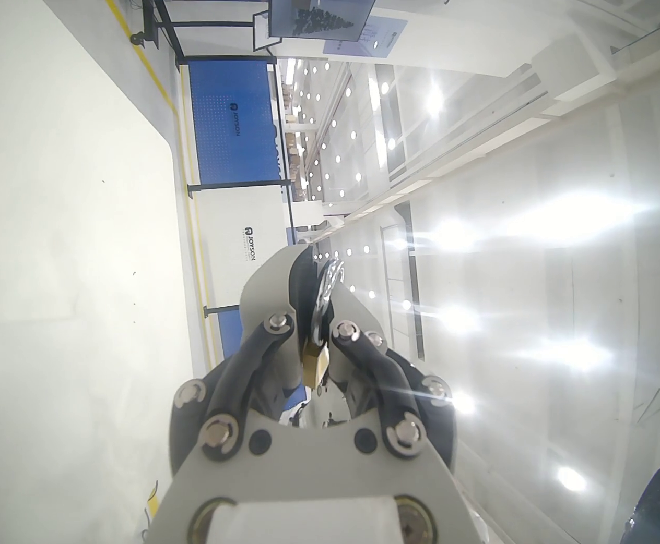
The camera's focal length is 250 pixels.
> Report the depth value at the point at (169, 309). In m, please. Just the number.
0.48
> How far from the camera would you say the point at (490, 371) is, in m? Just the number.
5.94
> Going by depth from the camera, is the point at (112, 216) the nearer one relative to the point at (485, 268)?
yep
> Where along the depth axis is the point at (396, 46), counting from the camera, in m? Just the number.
2.91
